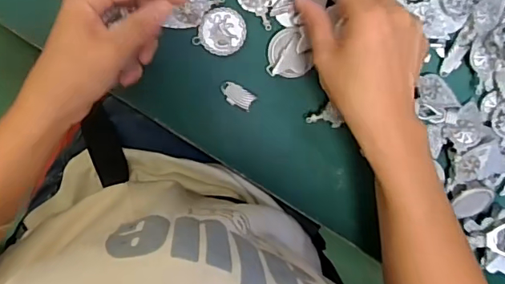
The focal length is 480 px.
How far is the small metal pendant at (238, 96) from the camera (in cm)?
39.6
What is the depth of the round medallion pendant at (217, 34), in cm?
38.6
